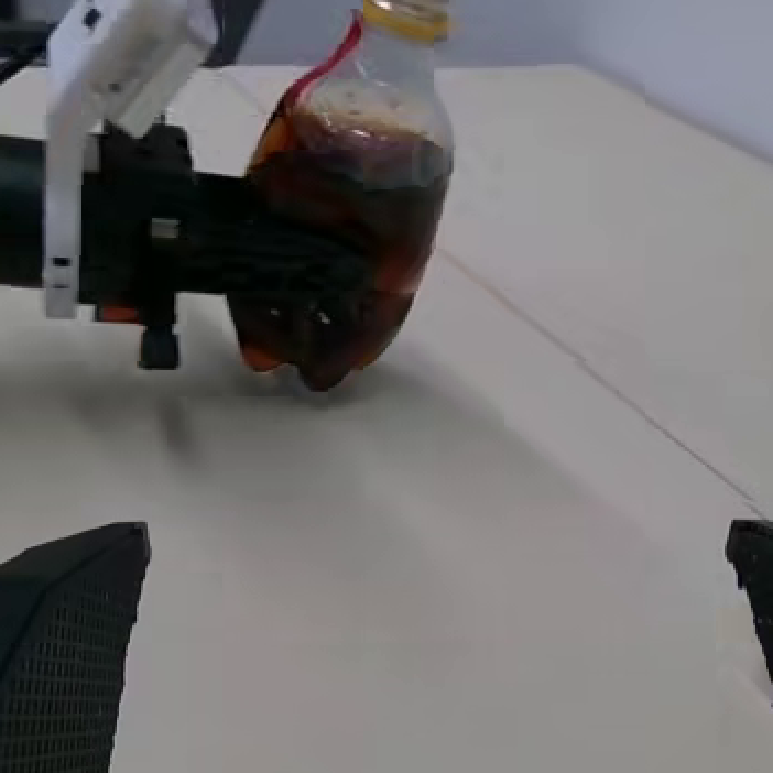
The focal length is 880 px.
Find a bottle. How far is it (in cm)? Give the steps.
Position in the image: (351, 159)
Opposite edges: (256, 149), (444, 196)
Apparent size = sqrt((444 - 256)^2 + (196 - 149)^2) = 194 px
Real size: about 6.6 cm
Depth = focal length * real size / apparent size = 880 * 6.6 / 194 = 29.9 cm
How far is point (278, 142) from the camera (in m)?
0.289
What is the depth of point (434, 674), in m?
0.253
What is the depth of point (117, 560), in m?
0.093
